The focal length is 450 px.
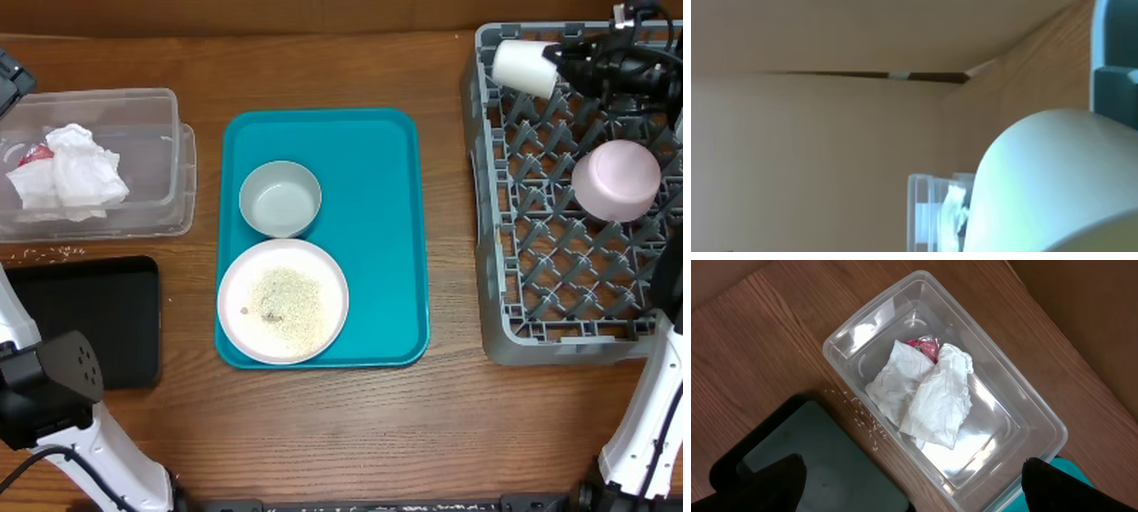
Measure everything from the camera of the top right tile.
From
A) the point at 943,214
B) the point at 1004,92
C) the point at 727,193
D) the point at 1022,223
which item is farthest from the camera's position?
the point at 727,193

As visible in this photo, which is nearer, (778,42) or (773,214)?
(778,42)

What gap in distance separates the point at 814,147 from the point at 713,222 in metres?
0.31

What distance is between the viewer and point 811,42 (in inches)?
24.84

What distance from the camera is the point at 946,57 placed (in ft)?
2.21

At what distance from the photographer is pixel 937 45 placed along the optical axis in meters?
0.61

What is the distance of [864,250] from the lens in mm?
1172

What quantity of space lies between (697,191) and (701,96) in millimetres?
237

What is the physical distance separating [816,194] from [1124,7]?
1.08 metres

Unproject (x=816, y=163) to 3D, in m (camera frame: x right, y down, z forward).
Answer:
(-0.252, 0.099, 1.183)

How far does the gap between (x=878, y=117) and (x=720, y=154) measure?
40.8cm

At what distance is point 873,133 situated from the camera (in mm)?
1193

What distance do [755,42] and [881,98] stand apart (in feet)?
1.86

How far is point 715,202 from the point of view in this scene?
116.4 cm

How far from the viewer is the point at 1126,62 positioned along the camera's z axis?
0.18m

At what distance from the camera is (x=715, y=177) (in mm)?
1167

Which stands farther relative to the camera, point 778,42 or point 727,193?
point 727,193

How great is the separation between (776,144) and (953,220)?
24.61 inches

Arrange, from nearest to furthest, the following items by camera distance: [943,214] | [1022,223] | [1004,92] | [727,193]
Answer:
[1022,223], [1004,92], [943,214], [727,193]

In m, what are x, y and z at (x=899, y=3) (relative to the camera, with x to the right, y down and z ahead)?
(-0.014, -0.124, 0.459)

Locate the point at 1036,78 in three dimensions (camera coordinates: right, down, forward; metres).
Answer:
(0.143, -0.055, 0.508)

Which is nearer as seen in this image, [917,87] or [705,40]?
[705,40]

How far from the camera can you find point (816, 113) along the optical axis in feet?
3.90
